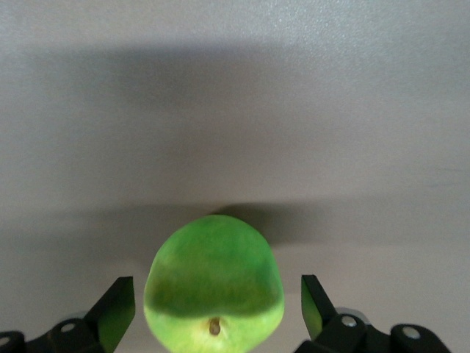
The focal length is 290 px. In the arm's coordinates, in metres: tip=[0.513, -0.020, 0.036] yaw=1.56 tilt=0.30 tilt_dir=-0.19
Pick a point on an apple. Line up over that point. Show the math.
Apple: at (214, 293)
Where the gripper would land: (217, 281)
Gap right in the image ≈ 0.002 m
Gap up in the image ≈ 0.013 m (measured parallel to the ground, though from here the point appears below the landing spot)
Image right, in the arm's axes = (cos(yaw), sin(yaw)) = (cos(1.56), sin(1.56)) = (0.011, 1.000)
Image up, in the arm's axes = (-sin(yaw), cos(yaw)) = (-1.000, 0.011)
Move = gap right × image right + gap up × image up = 0.002 × (0.011, 1.000) + 0.013 × (-1.000, 0.011) = (-0.013, 0.002) m
Target = tip + move = (0.513, -0.020) + (-0.013, 0.002) = (0.500, -0.018) m
Distance to move = √((-0.013)² + 0.002²) = 0.013 m
Lined up before the move (within 0.02 m)? 0.013 < 0.02, so yes
